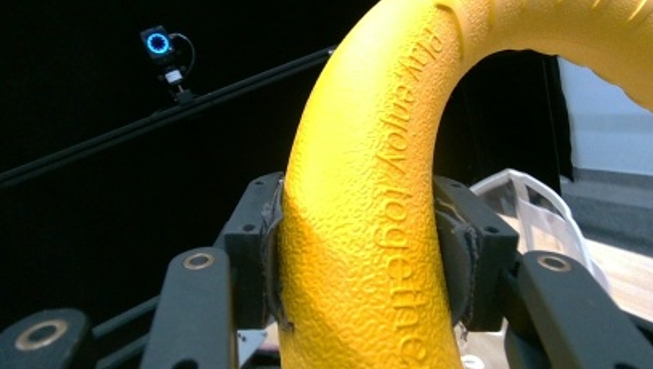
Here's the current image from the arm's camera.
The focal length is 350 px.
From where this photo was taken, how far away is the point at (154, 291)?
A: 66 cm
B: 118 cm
B
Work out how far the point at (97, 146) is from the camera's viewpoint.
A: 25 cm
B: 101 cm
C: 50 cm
B
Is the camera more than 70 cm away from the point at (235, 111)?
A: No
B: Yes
B
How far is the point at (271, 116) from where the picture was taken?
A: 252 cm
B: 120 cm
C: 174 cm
B
